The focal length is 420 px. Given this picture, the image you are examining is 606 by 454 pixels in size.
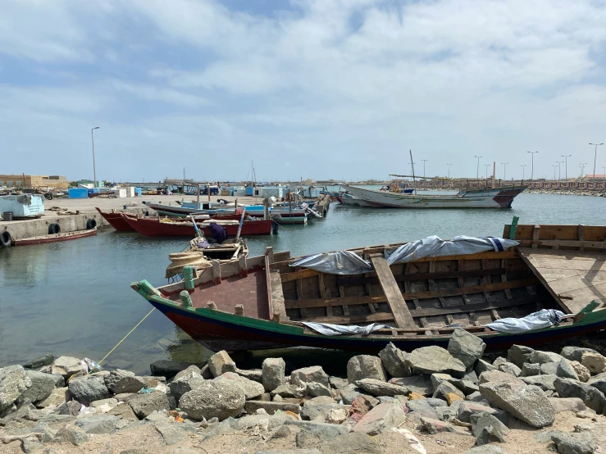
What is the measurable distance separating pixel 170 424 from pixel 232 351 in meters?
3.81

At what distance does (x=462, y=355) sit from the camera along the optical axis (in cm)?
723

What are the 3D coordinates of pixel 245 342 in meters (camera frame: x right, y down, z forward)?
(-1.14, 2.30, 8.45)

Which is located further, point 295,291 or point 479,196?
point 479,196

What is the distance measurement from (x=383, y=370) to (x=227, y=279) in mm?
4127

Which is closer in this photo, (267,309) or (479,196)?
(267,309)

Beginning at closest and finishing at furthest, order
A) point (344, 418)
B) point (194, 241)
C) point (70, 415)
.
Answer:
point (344, 418) → point (70, 415) → point (194, 241)

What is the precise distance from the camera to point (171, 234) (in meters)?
31.4

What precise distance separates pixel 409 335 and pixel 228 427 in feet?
13.4

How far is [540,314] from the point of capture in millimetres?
8352

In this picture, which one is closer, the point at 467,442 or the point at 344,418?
the point at 467,442

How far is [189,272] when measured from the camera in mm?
8852

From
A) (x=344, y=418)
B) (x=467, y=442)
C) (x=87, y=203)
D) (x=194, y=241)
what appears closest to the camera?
(x=467, y=442)

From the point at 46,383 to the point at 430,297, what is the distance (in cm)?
814

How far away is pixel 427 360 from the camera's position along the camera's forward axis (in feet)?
23.0

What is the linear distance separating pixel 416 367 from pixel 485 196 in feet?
178

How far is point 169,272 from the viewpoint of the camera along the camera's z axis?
11430 millimetres

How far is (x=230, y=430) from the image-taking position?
4691mm

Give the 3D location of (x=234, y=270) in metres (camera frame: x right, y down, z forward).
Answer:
(-1.55, 0.98, 9.67)

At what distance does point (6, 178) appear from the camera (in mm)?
74562

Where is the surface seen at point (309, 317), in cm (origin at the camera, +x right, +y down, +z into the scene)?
(15, 206, 965)

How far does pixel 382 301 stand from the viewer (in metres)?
10.1

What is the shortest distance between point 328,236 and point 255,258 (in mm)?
24539
